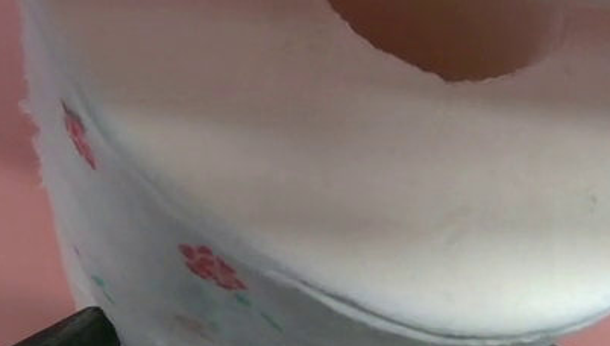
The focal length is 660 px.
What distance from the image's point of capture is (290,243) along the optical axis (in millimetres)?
70

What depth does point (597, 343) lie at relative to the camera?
0.21m

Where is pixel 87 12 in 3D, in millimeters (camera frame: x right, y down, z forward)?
(-23, -17, 73)

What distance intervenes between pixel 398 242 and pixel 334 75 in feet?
0.07

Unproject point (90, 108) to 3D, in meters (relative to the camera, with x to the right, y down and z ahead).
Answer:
(-0.023, -0.007, 0.071)

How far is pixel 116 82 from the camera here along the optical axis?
0.236 ft

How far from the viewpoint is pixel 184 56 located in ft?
0.24

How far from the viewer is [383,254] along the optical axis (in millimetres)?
71

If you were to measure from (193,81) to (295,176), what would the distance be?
0.050 ft

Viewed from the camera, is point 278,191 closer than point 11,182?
Yes

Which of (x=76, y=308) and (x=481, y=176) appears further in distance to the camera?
(x=76, y=308)

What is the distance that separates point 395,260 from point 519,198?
18 mm

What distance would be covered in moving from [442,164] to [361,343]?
0.076 ft

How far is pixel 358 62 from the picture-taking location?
0.255 ft

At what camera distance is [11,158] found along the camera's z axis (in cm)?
18.3

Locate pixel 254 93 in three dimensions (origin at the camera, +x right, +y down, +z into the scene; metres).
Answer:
(-0.006, -0.009, 0.074)

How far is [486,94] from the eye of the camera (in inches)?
3.16

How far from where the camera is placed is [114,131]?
0.07m

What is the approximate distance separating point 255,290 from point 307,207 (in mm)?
12

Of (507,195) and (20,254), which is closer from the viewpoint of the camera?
(507,195)

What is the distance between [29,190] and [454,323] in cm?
14.3
